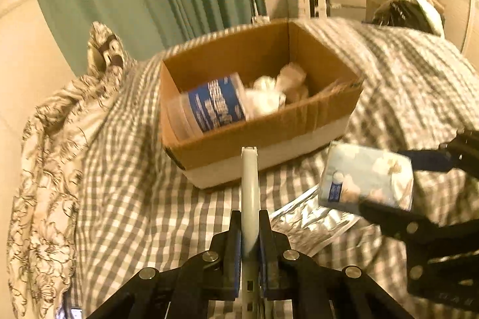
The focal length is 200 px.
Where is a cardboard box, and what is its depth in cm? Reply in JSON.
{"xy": [289, 133], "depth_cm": 20.3}
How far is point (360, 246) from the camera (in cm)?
18.9
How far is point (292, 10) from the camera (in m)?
1.439
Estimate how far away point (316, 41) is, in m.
0.232
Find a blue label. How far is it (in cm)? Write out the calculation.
Position in the image: (214, 102)
Endpoints: (192, 112), (237, 97)
Apparent size = sqrt((237 - 192)**2 + (112 - 97)**2) = 47 px
Real size ~ 5.0 cm
Distance from the camera = focal length * real size / apparent size = 200 * 5.0 / 47 = 21.3 cm
